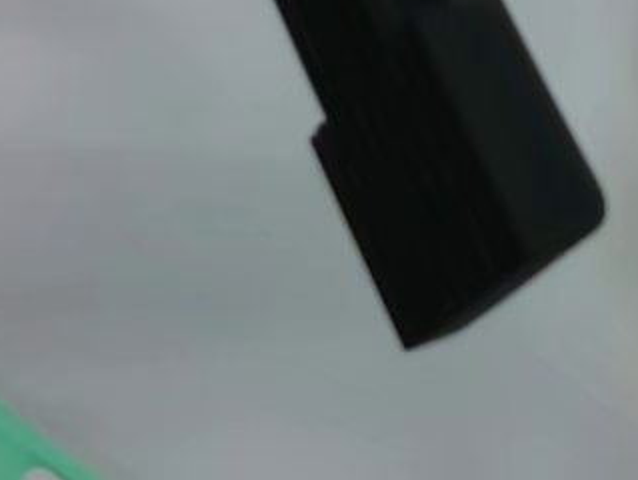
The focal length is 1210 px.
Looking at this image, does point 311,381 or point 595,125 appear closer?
point 311,381

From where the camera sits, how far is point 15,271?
0.726 feet

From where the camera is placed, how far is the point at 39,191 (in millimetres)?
229

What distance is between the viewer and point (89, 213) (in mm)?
229

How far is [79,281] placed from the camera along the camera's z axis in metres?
0.223

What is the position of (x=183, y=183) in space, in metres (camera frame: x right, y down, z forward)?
(-0.026, -0.011, 0.236)

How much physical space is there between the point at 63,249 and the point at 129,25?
51mm

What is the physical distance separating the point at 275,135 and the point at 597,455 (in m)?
0.089

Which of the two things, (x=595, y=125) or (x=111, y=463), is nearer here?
(x=111, y=463)

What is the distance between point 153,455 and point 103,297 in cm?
3.0

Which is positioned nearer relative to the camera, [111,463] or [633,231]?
[111,463]

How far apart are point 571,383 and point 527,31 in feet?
0.272

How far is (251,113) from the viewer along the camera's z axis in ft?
0.805

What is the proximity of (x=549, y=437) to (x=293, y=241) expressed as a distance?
0.203ft

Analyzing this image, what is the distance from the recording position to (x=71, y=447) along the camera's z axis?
0.210 m

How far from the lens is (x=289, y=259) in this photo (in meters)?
0.234

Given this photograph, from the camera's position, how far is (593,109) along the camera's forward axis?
26.5cm

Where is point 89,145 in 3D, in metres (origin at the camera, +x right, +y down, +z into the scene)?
(-0.044, -0.018, 0.235)

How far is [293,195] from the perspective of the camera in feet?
0.786

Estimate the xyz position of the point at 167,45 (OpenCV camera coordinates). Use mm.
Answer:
(-31, -40, 247)

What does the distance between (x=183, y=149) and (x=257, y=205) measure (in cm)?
1.8
